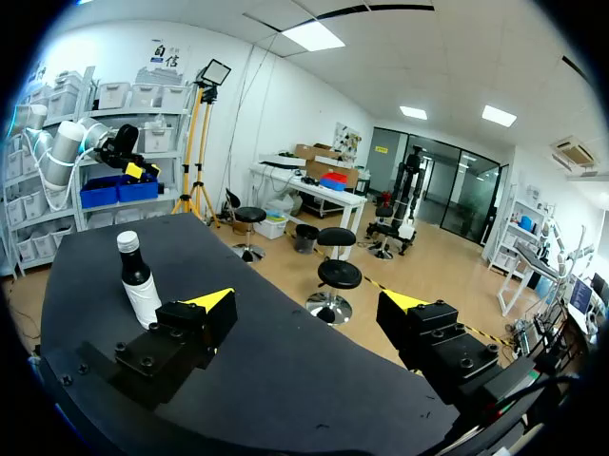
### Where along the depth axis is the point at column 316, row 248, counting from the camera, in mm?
Around 2475 mm.

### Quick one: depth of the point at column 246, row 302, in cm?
It's about 42.2 cm away.

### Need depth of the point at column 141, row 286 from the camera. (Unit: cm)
Depth: 23.6 cm.

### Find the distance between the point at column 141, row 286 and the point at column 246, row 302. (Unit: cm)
24.3 cm

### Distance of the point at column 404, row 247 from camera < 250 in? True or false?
True.

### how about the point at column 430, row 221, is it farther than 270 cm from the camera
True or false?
True.

